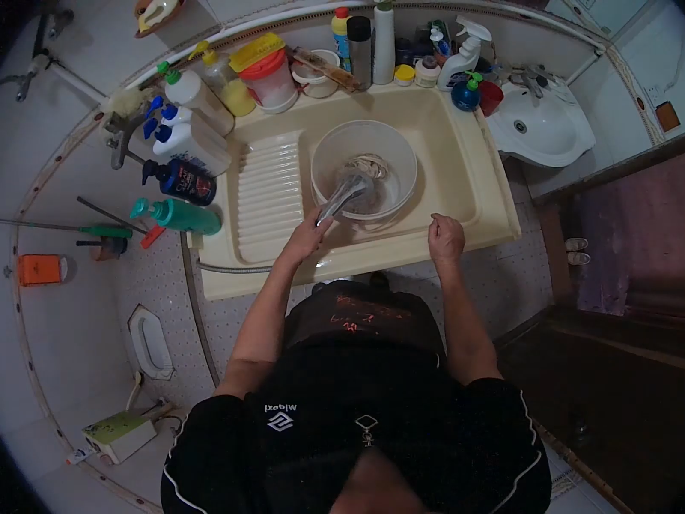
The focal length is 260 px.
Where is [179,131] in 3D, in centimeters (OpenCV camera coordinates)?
(-34.1, -25.4, 41.9)

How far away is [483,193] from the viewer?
56.7 centimetres

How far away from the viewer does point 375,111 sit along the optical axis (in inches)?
29.31

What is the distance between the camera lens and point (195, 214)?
1.763ft

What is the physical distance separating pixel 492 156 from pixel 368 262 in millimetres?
431

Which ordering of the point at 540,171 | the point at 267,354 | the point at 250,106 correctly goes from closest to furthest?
the point at 267,354
the point at 250,106
the point at 540,171

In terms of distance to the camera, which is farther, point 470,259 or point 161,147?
point 470,259

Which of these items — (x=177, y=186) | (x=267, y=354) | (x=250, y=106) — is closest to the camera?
(x=267, y=354)

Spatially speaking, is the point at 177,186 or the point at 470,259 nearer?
the point at 177,186

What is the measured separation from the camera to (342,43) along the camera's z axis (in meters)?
0.462

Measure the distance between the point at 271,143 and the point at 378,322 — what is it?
0.587m

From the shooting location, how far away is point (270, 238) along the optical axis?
65.8cm

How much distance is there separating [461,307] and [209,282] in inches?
23.07

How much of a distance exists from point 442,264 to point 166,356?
5.360 feet

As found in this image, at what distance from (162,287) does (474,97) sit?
5.770 ft

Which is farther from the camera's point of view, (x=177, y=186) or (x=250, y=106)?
(x=250, y=106)

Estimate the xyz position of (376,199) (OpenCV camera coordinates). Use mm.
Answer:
(94, -163, 725)

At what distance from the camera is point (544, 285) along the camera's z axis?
1.221 metres

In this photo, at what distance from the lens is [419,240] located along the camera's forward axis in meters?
0.704

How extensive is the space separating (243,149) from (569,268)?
74.06 inches

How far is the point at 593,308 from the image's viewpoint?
1.204 meters

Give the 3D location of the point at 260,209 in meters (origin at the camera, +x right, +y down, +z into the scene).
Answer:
(-0.218, -0.124, 0.670)

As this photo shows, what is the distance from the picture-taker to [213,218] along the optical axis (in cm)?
59.4
